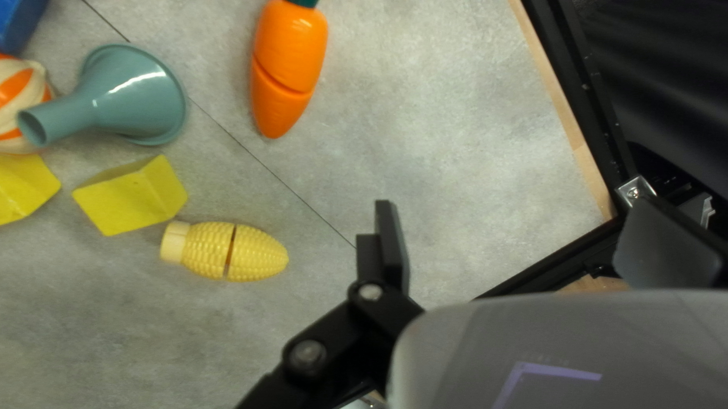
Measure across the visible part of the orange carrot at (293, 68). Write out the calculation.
Physical size ≈ 3.3 cm
Edges: (251, 64), (320, 72)
Apparent size = √((320 - 251)² + (72 - 64)²) = 69 px
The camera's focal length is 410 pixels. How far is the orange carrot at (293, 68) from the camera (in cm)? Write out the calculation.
Distance from the camera = focal length · physical size / apparent size = 410 · 3.3 / 69 = 19.6 cm
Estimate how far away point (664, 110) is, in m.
0.699
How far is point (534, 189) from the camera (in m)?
0.291
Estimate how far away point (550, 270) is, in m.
0.324
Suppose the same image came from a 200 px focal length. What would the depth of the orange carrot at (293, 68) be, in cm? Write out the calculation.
Distance from the camera = focal length · physical size / apparent size = 200 · 3.3 / 69 = 9.6 cm
